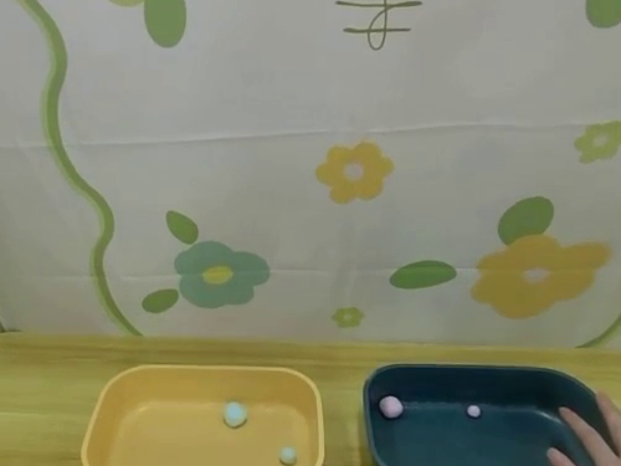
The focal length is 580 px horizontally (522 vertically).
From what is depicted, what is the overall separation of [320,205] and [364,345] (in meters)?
0.26

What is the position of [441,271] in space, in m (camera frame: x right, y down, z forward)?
(0.157, 0.053, 0.726)

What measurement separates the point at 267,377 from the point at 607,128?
46.2 cm

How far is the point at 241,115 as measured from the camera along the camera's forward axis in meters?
0.57

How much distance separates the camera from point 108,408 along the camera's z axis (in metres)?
0.63

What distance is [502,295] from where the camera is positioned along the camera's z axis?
74.5cm

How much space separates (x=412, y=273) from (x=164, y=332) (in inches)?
13.64

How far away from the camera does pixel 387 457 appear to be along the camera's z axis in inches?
25.92

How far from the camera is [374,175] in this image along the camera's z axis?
0.63 meters

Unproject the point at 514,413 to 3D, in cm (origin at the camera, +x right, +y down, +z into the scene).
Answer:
(23.3, 23.2, 69.9)

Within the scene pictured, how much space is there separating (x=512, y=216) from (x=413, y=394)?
0.839ft

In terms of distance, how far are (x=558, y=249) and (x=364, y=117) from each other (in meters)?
0.30

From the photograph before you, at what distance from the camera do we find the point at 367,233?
68.4 cm

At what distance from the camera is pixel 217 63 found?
54.1 cm

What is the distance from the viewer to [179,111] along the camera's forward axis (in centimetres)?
57.0

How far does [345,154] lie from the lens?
61.0 cm

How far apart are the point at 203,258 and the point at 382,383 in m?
0.27

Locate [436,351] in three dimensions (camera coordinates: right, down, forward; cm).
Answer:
(16.6, 17.6, 79.5)
